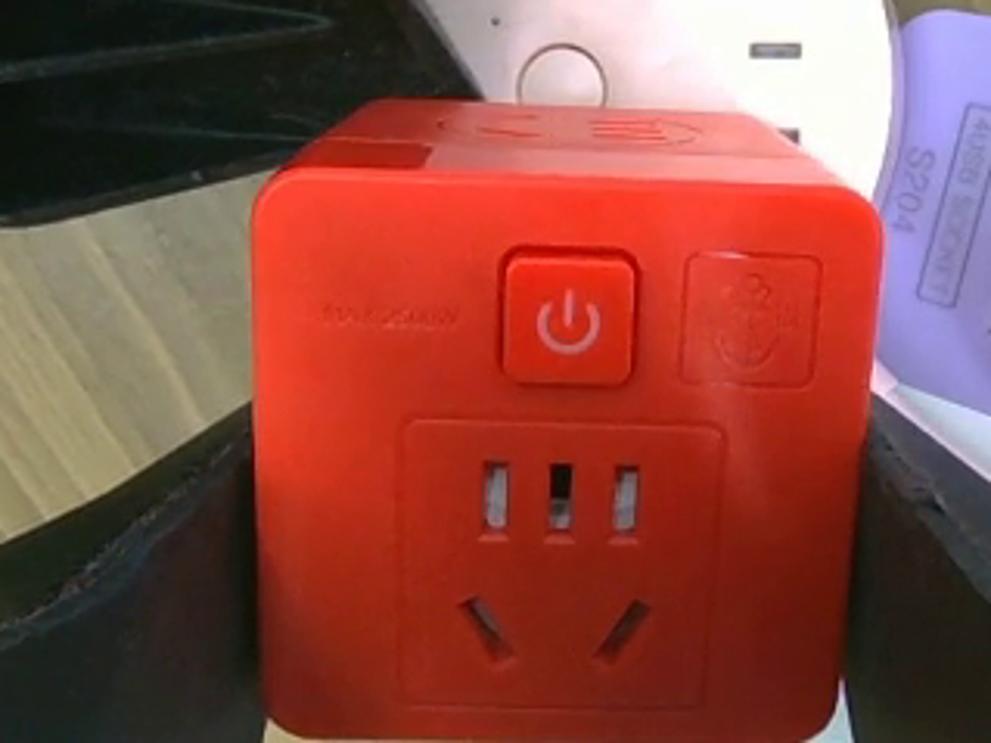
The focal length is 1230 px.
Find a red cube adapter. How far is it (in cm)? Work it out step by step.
Pixel: (570, 337)
Edge pixels: (254, 416), (866, 431)
Apparent span = √((866 - 254)² + (431 - 416)²) = 612 px
Physical span ≈ 5.8 cm
Depth = focal length · physical span / apparent span = 1230 · 5.8 / 612 = 11.7 cm
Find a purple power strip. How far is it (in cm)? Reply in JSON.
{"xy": [989, 82], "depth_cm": 19.7}
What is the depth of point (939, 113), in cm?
20.2
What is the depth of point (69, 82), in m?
0.147
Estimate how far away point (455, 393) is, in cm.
11.4
